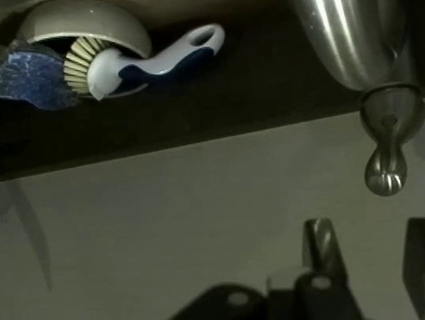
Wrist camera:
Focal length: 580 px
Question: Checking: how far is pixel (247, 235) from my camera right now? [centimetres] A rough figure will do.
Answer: about 56cm

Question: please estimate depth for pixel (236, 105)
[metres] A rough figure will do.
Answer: about 0.60m

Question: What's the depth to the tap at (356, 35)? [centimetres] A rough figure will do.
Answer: about 28cm

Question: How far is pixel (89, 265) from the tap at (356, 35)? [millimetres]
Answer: about 444mm

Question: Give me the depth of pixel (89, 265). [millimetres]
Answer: about 634mm

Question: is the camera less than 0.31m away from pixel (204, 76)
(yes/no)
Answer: no

